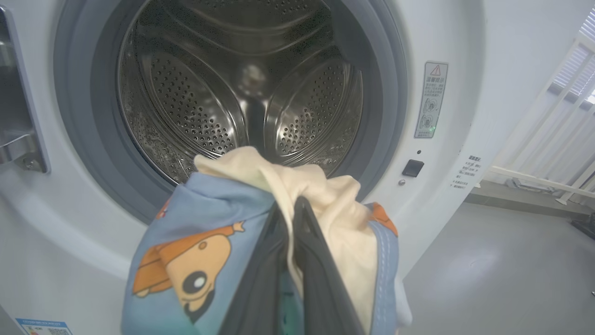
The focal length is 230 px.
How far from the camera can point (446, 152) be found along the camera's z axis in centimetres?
25.3

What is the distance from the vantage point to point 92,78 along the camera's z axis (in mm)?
187

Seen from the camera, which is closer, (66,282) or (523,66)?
(523,66)

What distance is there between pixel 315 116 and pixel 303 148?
9.4 centimetres

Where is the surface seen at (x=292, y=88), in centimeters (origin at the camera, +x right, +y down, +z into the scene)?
(-1.3, -22.2, 56.0)

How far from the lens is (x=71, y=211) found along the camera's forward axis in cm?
24.8

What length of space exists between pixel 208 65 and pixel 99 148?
0.375 metres

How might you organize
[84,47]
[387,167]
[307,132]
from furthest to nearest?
[307,132]
[387,167]
[84,47]

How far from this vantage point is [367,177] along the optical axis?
27.8 cm

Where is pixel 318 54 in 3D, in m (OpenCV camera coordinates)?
(0.048, -0.284, 0.519)

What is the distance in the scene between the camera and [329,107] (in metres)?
0.591

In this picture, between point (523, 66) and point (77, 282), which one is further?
point (77, 282)

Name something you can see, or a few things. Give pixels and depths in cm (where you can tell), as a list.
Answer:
- steel drum (241, 83): 54.1 cm
- cream cloth (326, 195)
- metal door hinge (18, 139)

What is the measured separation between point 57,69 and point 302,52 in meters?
0.448

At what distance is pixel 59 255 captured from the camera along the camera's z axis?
0.869 feet

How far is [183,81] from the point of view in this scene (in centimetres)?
52.0

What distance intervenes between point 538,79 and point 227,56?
1.705 feet

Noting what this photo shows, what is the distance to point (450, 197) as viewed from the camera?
0.274 m
